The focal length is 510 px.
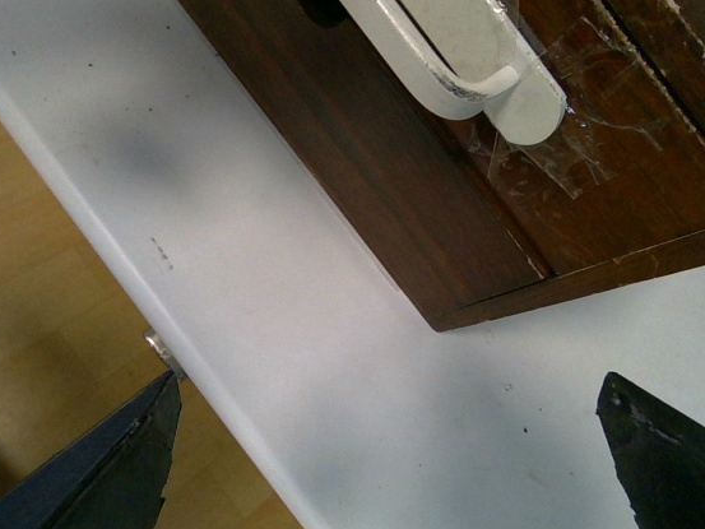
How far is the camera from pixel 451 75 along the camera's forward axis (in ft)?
0.520

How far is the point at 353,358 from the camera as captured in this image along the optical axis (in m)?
0.297

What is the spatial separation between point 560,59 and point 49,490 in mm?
170

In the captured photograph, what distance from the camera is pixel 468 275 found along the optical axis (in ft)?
0.831

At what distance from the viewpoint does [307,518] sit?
26.7 centimetres

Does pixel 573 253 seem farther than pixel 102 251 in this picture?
No

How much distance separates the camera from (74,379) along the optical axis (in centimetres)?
87.9

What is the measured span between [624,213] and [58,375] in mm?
952

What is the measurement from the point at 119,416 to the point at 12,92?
26.2cm

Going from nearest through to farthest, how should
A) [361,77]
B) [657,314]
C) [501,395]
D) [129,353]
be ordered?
[361,77]
[501,395]
[657,314]
[129,353]

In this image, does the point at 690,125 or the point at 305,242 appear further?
the point at 305,242

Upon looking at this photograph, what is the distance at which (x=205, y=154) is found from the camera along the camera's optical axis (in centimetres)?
29.7

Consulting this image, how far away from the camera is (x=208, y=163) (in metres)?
0.296

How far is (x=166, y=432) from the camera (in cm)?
9.2

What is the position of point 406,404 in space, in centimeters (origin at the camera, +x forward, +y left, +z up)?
(30.2, -3.2, -8.4)

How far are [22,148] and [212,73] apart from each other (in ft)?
0.380

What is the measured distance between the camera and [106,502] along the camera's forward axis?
7.3cm

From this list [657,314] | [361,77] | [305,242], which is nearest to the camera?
[361,77]

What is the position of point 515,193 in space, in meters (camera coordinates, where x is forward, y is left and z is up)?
(0.205, -0.065, 0.028)

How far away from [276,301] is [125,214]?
9.5cm

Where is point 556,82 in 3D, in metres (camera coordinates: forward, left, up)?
(0.165, -0.066, 0.059)

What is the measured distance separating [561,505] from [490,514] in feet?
0.179

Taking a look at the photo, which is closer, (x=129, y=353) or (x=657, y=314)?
(x=657, y=314)
